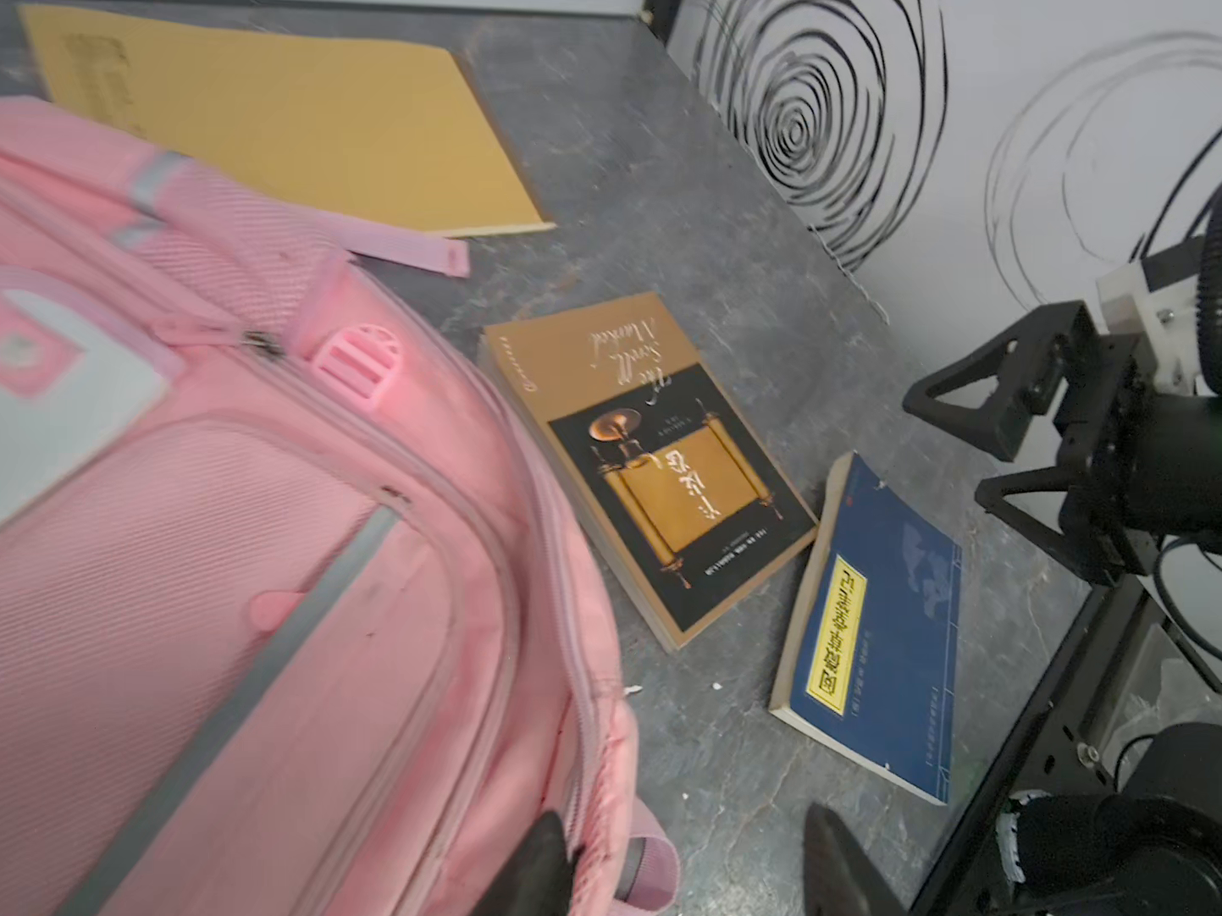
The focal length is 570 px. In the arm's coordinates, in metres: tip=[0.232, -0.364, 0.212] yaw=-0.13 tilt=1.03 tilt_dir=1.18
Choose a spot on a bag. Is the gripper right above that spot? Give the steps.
Bag: pixel (251, 678)
Spot straight below the gripper: (526, 846)
Offset right in the picture ≈ -0.103 m
Offset up in the picture ≈ 0.050 m
Picture right, in the arm's axes = (cos(yaw), sin(yaw)) = (cos(-0.13), sin(-0.13)) = (0.992, -0.130)
Picture up, in the arm's axes = (-sin(yaw), cos(yaw)) = (0.130, 0.992)
Move = offset right × picture right + offset up × picture up = -0.103 × (0.992, -0.130) + 0.050 × (0.130, 0.992) = (-0.096, 0.063) m
New position = tip + move = (0.232, -0.364) + (-0.096, 0.063) = (0.136, -0.301) m
Length of the move = √((-0.096)² + 0.063²) = 0.115 m
Lined up (within 0.02 m)? 0.115 ≥ 0.02, so no
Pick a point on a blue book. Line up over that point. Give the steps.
Blue book: pixel (867, 660)
Spot straight below the gripper: (526, 846)
Offset right in the picture ≈ 0.209 m
Offset up in the picture ≈ 0.096 m
Picture right, in the arm's axes = (cos(yaw), sin(yaw)) = (cos(-0.13), sin(-0.13)) = (0.992, -0.130)
Picture up, in the arm's axes = (-sin(yaw), cos(yaw)) = (0.130, 0.992)
Move = offset right × picture right + offset up × picture up = 0.209 × (0.992, -0.130) + 0.096 × (0.130, 0.992) = (0.220, 0.068) m
New position = tip + move = (0.232, -0.364) + (0.220, 0.068) = (0.452, -0.296) m
Length of the move = √(0.220² + 0.068²) = 0.230 m
Already lined up (within 0.02 m)? 0.230 ≥ 0.02, so no
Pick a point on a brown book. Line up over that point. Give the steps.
Brown book: pixel (692, 512)
Spot straight below the gripper: (526, 846)
Offset right in the picture ≈ 0.087 m
Offset up in the picture ≈ 0.171 m
Picture right, in the arm's axes = (cos(yaw), sin(yaw)) = (cos(-0.13), sin(-0.13)) = (0.992, -0.130)
Picture up, in the arm's axes = (-sin(yaw), cos(yaw)) = (0.130, 0.992)
Move = offset right × picture right + offset up × picture up = 0.087 × (0.992, -0.130) + 0.171 × (0.130, 0.992) = (0.109, 0.158) m
New position = tip + move = (0.232, -0.364) + (0.109, 0.158) = (0.341, -0.206) m
Length of the move = √(0.109² + 0.158²) = 0.192 m
Already lined up (within 0.02 m)? 0.192 ≥ 0.02, so no
